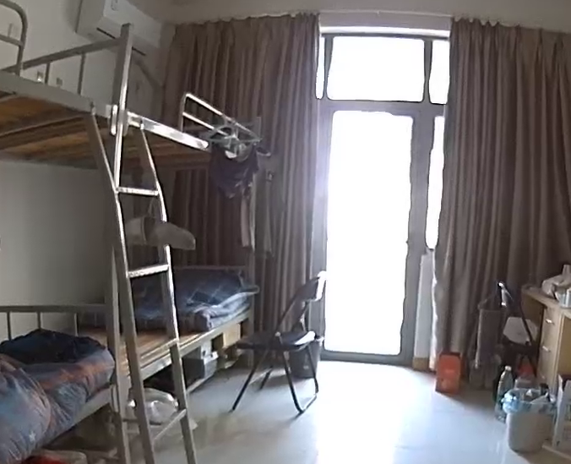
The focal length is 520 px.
**the depth at pixel (405, 80)? Measure in m. Roughly is fine.**
3.9

**Of the two, pixel (152, 186) and pixel (84, 319), which one is farther back?**
pixel (84, 319)

**Pixel (8, 460) or pixel (10, 128), which one's closer?**
pixel (8, 460)

**What is the direct line distance between pixel (152, 186) and pixel (225, 145)? Measure in m. Roughly is fine.**
1.0

**Please tell me the depth of pixel (561, 68) as seen from the camera. Measure in m. Roughly is fine.**
3.5

